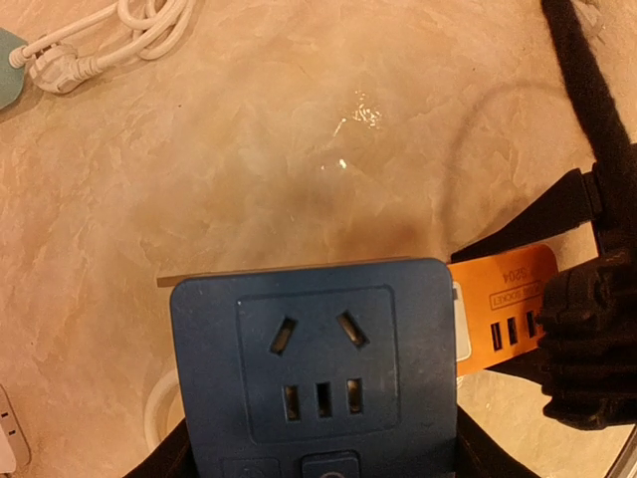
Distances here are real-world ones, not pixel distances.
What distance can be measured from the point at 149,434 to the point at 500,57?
12.61 inches

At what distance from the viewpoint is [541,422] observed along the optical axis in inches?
6.64

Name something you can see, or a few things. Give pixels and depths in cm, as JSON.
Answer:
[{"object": "orange socket", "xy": [503, 303], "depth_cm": 13.6}, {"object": "dark blue cube adapter", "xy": [318, 359], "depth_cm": 6.4}]

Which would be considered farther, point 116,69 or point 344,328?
point 116,69

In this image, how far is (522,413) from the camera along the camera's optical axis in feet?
0.555

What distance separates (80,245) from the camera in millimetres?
169

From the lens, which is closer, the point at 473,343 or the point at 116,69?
the point at 473,343

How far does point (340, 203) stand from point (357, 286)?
115mm

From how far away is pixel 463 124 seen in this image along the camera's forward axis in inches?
7.38

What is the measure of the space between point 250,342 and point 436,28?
0.226 metres

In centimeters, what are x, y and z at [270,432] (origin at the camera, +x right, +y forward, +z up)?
(-1.0, 6.1, -3.8)

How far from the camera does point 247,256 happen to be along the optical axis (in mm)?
173

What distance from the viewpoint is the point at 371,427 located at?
0.064m

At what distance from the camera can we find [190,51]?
186 mm

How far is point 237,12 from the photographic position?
0.624ft

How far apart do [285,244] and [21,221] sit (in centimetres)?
17.4

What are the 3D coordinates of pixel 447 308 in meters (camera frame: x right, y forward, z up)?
(0.027, 0.069, -0.014)

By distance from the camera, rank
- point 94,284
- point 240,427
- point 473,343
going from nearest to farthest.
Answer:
point 240,427 < point 473,343 < point 94,284
